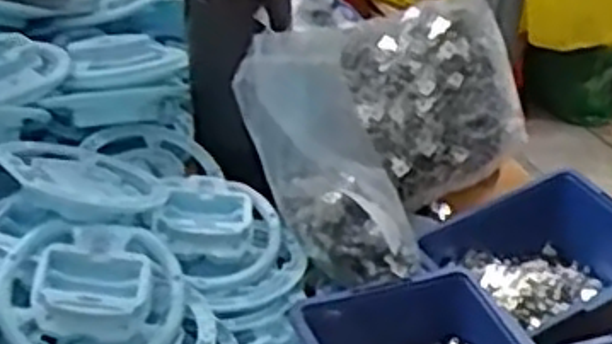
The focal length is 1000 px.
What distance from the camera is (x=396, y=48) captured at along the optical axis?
70.6 cm

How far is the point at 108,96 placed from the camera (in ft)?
2.377

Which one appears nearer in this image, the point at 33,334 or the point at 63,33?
the point at 33,334

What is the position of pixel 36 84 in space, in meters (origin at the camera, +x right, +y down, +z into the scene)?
(-0.190, -0.062, 0.731)

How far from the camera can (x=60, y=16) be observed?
83.4 centimetres

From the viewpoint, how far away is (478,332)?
22.83 inches

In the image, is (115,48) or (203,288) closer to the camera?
(203,288)

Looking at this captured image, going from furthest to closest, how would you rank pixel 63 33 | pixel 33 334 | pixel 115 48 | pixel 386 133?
pixel 63 33 → pixel 115 48 → pixel 386 133 → pixel 33 334

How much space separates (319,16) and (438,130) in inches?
11.74

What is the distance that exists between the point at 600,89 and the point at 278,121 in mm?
1754

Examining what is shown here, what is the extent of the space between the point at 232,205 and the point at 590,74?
1.700 m

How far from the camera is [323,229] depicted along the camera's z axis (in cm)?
63.3

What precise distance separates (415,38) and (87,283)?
27.8 centimetres

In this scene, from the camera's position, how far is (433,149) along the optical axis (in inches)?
27.25

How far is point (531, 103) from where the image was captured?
2245 mm

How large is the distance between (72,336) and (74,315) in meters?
0.013

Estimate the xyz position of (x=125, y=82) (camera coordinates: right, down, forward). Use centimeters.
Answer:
(-13.2, -6.6, 75.1)

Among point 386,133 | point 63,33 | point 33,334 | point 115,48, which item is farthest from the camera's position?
point 63,33

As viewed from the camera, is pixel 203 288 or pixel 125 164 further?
pixel 125 164

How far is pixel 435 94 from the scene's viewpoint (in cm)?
68.6

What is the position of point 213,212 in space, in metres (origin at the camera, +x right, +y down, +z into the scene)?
(-0.061, 0.027, 0.674)

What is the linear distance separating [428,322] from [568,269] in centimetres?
13.0

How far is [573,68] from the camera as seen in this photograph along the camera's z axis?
218.7 cm
